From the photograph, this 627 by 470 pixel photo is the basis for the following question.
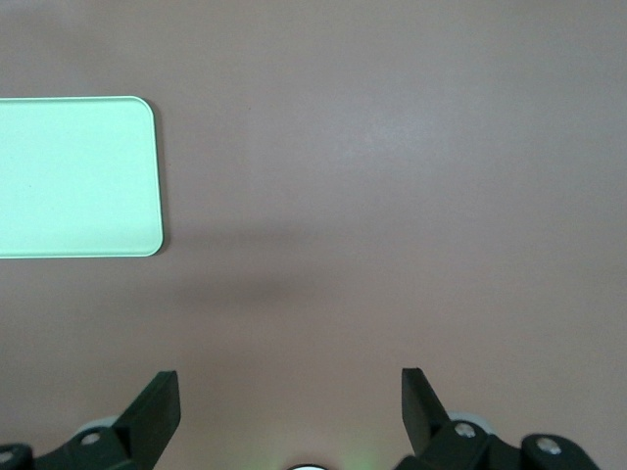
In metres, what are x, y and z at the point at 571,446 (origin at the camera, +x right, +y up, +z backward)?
(0.064, -0.052, -0.094)

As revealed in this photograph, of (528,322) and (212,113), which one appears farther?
(528,322)

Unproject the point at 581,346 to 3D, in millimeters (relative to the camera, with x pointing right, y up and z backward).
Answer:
(480, -198, -678)

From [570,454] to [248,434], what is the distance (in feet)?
2.390

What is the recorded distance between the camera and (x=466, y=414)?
0.703 meters

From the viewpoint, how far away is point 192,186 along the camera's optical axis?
0.641 meters

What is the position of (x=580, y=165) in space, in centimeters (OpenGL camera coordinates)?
(44.2, 11.8, -62.7)

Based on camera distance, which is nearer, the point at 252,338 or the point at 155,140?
the point at 155,140

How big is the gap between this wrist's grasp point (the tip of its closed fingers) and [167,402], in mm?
51

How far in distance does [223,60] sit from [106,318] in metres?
0.497

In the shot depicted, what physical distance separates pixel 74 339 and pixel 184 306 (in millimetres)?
217

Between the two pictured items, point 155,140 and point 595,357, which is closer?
point 155,140

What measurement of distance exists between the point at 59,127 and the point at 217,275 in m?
0.357

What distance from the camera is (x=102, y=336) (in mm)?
688

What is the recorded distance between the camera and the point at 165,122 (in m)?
0.625

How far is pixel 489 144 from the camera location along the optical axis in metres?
0.624

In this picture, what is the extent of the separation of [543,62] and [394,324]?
0.497 metres

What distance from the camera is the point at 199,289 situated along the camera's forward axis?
26.40 inches

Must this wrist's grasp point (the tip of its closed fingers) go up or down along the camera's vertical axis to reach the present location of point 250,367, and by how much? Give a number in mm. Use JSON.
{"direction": "down", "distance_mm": 181}

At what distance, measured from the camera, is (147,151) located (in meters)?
0.629

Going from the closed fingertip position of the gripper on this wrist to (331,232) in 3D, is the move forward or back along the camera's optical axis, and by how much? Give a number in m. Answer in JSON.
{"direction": "forward", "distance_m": 0.487}

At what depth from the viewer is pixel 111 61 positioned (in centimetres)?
61.0

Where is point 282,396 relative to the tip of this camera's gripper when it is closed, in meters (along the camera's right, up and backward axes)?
(-0.051, -0.237, -0.538)

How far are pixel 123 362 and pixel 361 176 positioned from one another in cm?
54.7

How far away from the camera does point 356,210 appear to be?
64.4 centimetres
